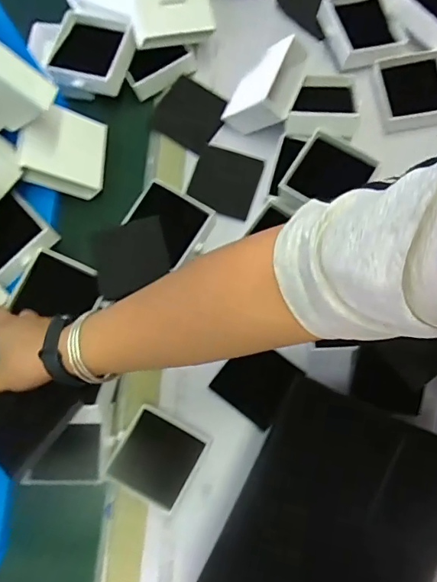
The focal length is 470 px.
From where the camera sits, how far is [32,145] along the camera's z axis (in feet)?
1.882

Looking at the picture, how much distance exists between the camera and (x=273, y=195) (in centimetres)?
58.1

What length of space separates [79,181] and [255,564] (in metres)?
0.468

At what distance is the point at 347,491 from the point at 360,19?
573 millimetres

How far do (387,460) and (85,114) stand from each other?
54.0 centimetres

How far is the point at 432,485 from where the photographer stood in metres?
0.390

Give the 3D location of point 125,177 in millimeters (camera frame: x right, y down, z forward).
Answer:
(-122, -151, 669)

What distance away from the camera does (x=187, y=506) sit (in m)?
0.531

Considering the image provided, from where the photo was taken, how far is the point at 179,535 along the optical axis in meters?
0.524

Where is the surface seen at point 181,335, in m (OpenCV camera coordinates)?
(-0.026, 0.035, 0.360)

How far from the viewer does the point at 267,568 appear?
0.399 meters

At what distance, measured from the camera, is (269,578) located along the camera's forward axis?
1.296 ft

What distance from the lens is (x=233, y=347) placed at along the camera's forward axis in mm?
351

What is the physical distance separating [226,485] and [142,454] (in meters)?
0.104

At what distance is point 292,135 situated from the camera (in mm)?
600

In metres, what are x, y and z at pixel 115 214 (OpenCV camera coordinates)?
(-0.134, -0.099, 0.659)

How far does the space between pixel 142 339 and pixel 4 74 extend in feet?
1.035

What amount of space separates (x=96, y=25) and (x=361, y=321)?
576 millimetres
